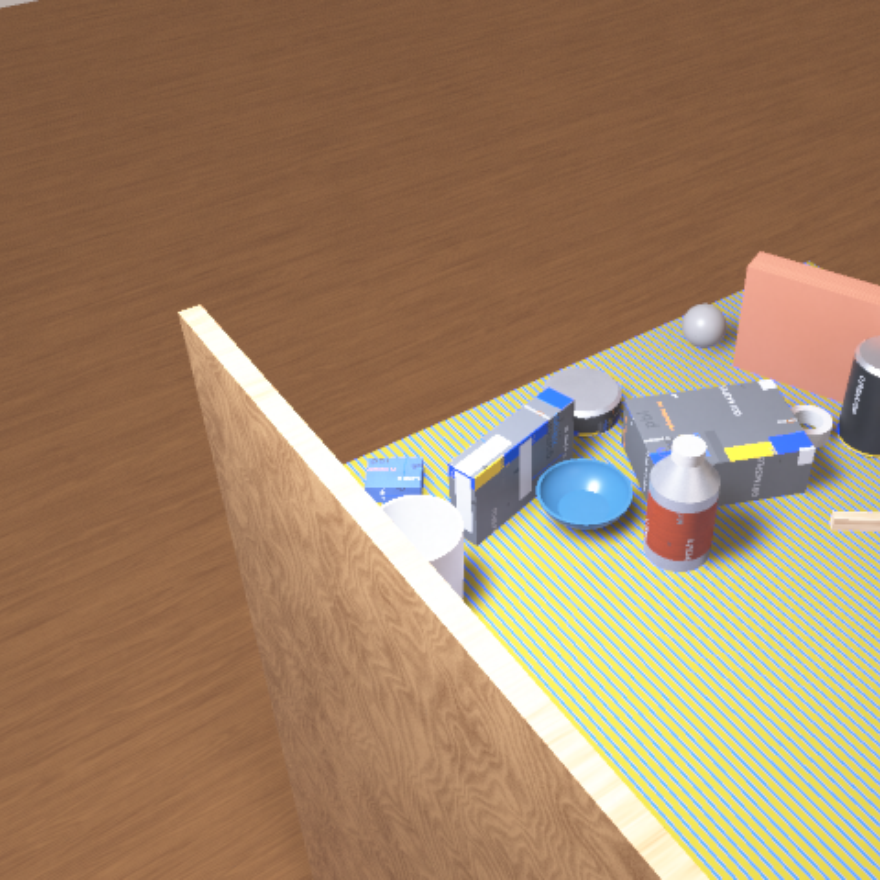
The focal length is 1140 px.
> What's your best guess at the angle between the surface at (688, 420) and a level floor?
Approx. 0°
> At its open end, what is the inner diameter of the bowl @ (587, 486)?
Approx. 0.087 m
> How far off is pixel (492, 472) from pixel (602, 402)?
Approx. 0.199 m
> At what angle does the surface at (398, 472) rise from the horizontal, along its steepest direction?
Approx. 0°
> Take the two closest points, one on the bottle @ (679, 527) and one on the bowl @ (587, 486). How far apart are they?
Approx. 0.021 m
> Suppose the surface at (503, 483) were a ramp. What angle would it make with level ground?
Approx. 90°
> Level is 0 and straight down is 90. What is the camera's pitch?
Approx. 41°
